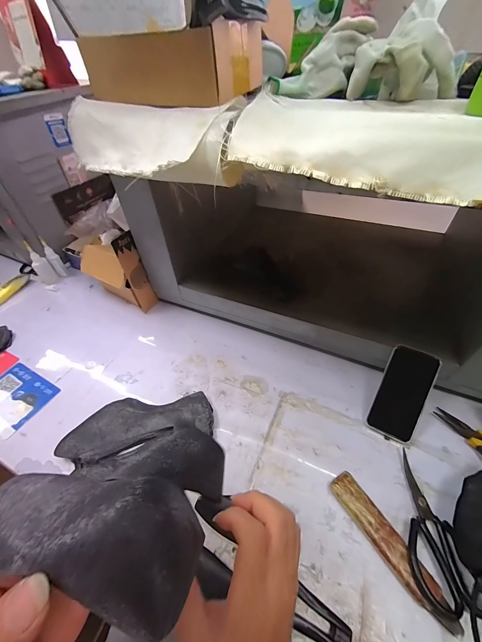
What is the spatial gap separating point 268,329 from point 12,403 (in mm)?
564

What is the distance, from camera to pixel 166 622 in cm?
12.9

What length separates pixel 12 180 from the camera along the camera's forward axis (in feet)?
2.19

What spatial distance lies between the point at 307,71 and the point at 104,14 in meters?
0.58

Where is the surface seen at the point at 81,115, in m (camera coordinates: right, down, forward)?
(-0.249, -0.321, 0.404)

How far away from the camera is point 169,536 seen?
144 millimetres

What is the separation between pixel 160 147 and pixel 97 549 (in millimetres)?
407

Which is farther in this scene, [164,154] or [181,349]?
[181,349]

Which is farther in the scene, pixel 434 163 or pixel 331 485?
pixel 331 485

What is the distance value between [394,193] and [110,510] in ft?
1.16

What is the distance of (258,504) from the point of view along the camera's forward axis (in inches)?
9.35

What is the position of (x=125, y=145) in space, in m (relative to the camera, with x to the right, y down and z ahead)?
(-0.168, -0.257, 0.378)

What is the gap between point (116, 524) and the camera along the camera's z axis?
12.7cm

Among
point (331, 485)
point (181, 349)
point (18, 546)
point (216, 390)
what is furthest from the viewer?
point (181, 349)

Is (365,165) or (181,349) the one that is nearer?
(365,165)

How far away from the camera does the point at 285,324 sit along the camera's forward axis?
58.6 centimetres

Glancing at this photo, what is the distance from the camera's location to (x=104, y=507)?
0.13 m

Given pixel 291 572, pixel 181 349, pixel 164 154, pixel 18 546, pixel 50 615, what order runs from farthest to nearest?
pixel 181 349 → pixel 164 154 → pixel 291 572 → pixel 50 615 → pixel 18 546

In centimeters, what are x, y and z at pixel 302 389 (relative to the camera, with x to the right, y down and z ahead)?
(12.9, 14.3, 53.9)

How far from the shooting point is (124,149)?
37.9cm

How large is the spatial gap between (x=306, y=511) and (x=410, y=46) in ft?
2.02

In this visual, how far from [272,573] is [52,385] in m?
0.58

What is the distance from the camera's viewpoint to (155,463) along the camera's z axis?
20.8 centimetres
